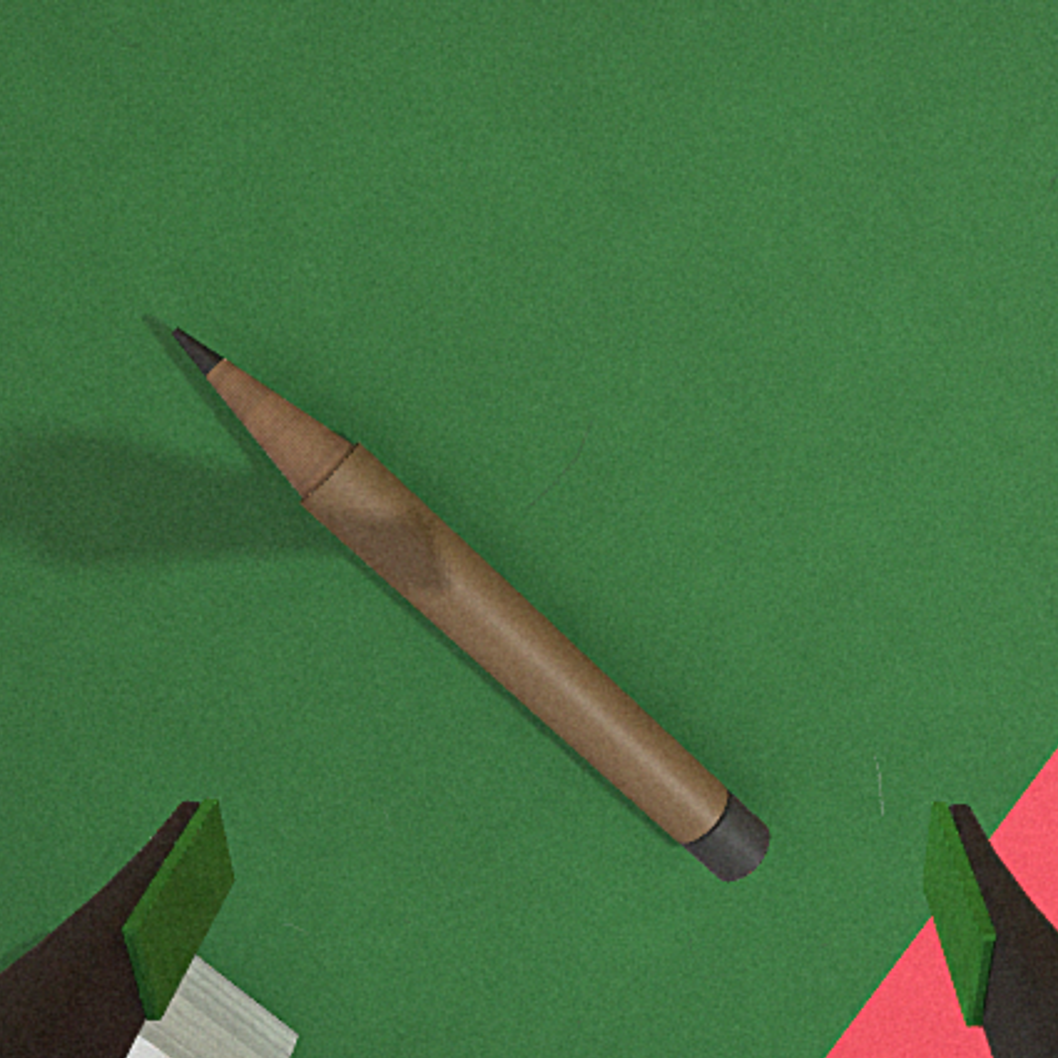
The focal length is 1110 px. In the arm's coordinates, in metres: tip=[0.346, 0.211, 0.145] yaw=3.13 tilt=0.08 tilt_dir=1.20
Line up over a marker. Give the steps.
Marker: pixel (491, 623)
Going straight down, the gripper lands at: (621, 519)
Offset right in the image ≈ -0.021 m
Offset up in the image ≈ -0.013 m
Image right, in the arm's axes = (cos(yaw), sin(yaw)) = (cos(3.13), sin(3.13)) = (-1.000, 0.012)
Image up, in the arm's axes = (-sin(yaw), cos(yaw)) = (-0.012, -1.000)
Move = offset right × image right + offset up × image up = -0.021 × (-1.000, 0.012) + (-0.013) × (-0.012, -1.000) = (0.021, 0.013) m
Goal = tip + move = (0.346, 0.211) + (0.021, 0.013) = (0.367, 0.224) m
Distance to move = √(0.021² + 0.013²) = 0.025 m
Lined up to begin with (within 0.02 m)? 0.025 ≥ 0.02, so no
